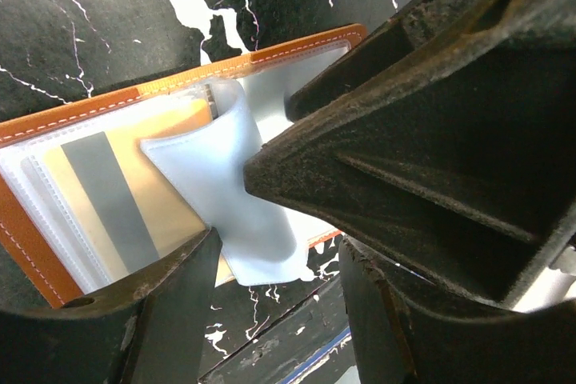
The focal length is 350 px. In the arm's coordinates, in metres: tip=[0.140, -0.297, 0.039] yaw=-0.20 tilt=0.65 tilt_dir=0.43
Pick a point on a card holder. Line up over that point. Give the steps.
Card holder: at (10, 151)
Spot straight below the gripper: (274, 235)
Gap right in the image ≈ -0.080 m
Gap up in the image ≈ 0.051 m
Image right, in the arm's axes = (cos(yaw), sin(yaw)) = (cos(-0.20), sin(-0.20)) = (0.980, -0.199)
Image up, in the arm's axes = (-sin(yaw), cos(yaw)) = (0.199, 0.980)
Move = gap right * image right + gap up * image up = -0.080 * (0.980, -0.199) + 0.051 * (0.199, 0.980) = (-0.068, 0.066) m
Target = tip + move = (0.140, -0.297) + (-0.068, 0.066) = (0.072, -0.231) m
Distance to move = sqrt((-0.068)^2 + 0.066^2) = 0.095 m
Lined up before the move (within 0.02 m)? 0.095 >= 0.02, so no
